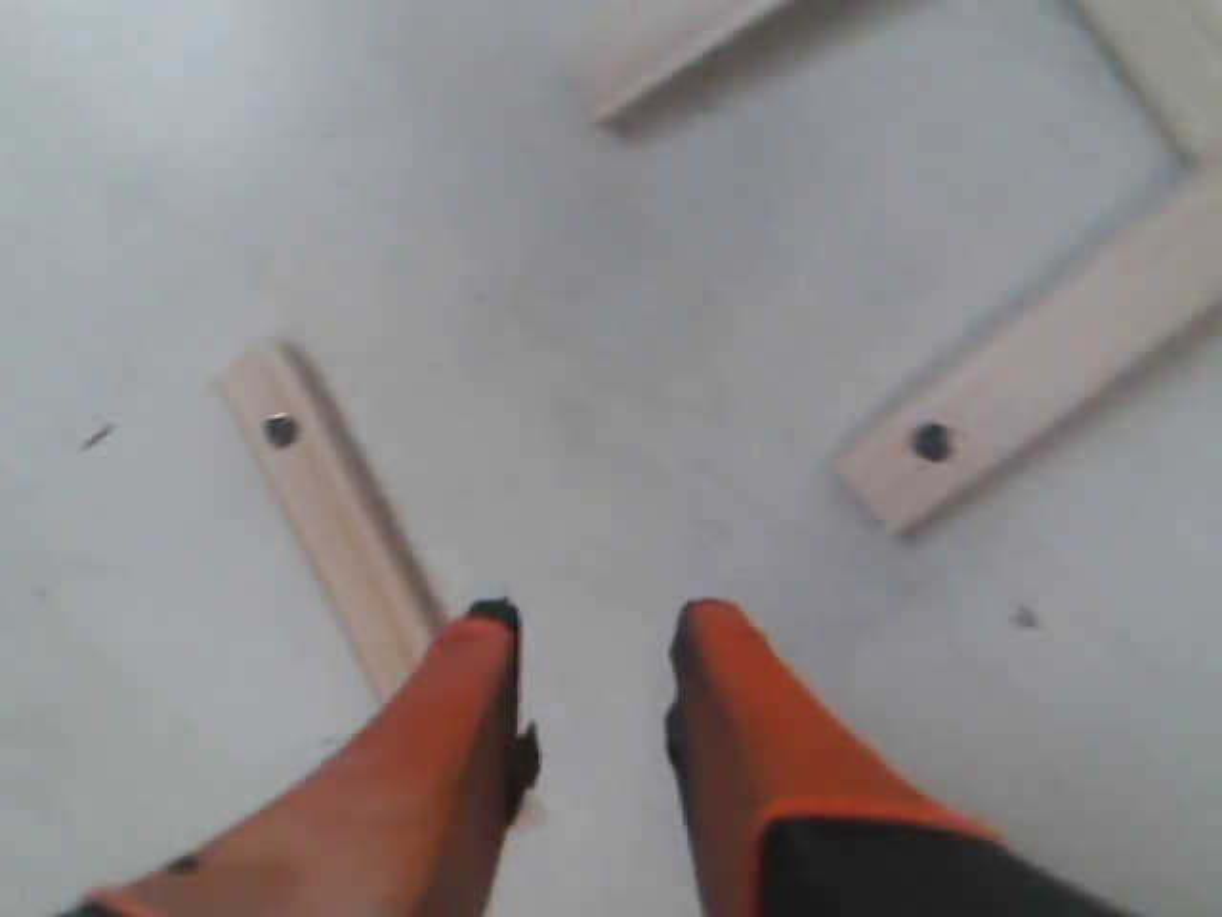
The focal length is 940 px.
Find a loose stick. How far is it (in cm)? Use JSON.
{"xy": [327, 505], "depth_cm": 21.0}
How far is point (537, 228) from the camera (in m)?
0.20
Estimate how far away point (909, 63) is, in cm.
18.2
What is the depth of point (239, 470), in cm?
21.4
